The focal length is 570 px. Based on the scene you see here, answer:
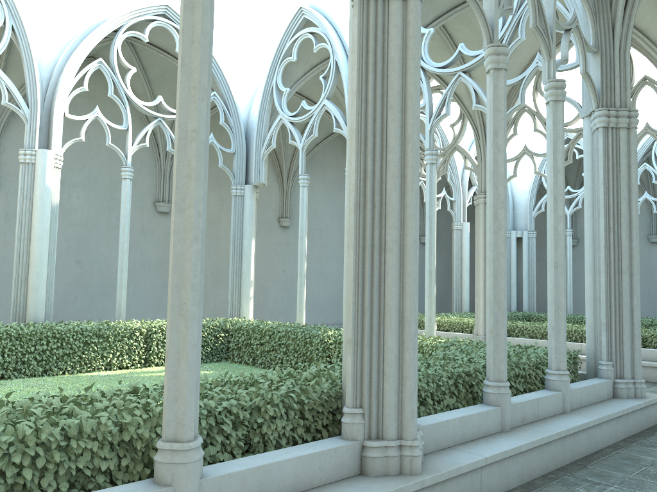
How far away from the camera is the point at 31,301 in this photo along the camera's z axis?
10138mm

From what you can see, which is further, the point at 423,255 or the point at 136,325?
the point at 423,255

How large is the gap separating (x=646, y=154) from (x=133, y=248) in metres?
17.5

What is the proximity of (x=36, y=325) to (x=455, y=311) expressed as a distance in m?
13.8

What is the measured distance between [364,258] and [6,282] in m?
12.7

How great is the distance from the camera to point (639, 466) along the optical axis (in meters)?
5.46

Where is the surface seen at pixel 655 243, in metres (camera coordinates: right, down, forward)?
(13.10, -0.12, 22.80)

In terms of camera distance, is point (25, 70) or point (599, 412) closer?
point (599, 412)

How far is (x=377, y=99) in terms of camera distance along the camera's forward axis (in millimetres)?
4184

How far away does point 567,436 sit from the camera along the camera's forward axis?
552cm

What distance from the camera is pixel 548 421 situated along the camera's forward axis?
5726mm

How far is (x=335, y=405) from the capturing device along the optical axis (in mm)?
4381

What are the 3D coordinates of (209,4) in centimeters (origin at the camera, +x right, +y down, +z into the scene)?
(-68, -139, 326)

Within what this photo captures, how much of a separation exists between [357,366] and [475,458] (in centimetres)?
127

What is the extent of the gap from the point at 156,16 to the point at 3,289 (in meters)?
7.47

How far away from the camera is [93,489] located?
3112mm

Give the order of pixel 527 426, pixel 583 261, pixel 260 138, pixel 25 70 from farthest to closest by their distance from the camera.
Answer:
pixel 583 261 → pixel 260 138 → pixel 25 70 → pixel 527 426

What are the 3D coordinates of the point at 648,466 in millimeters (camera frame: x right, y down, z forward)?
(3083, 2125, 5485)

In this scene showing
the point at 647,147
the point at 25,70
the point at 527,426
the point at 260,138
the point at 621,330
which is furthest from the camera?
the point at 647,147

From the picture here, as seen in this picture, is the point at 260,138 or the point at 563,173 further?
the point at 260,138

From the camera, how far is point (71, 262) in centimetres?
1493

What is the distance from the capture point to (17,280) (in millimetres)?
10217

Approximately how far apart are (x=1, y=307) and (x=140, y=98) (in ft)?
21.8
